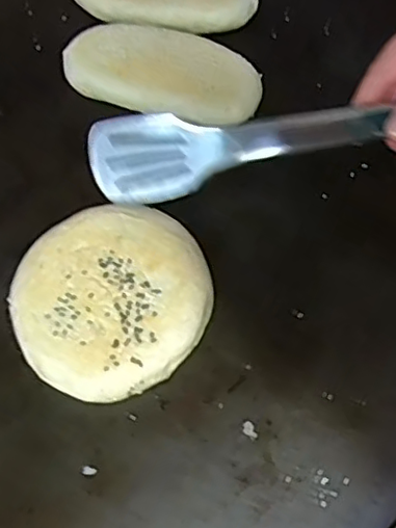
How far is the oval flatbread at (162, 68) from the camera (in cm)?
47.9
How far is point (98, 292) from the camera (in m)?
0.387
